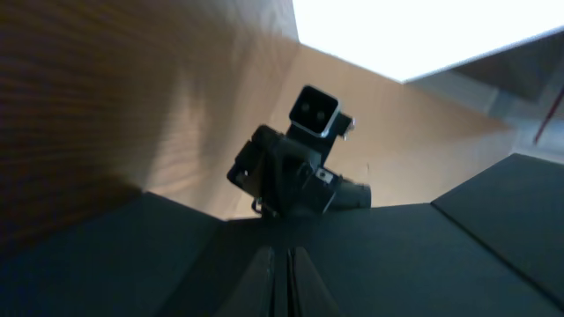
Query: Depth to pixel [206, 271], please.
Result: 17.1 centimetres
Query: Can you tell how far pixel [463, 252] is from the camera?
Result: 16.6 centimetres
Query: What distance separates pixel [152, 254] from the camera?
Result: 17.9 centimetres
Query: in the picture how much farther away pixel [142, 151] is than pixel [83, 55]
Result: 9.5 centimetres
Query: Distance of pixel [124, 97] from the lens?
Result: 19.2 centimetres
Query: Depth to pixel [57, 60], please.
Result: 13.4 centimetres
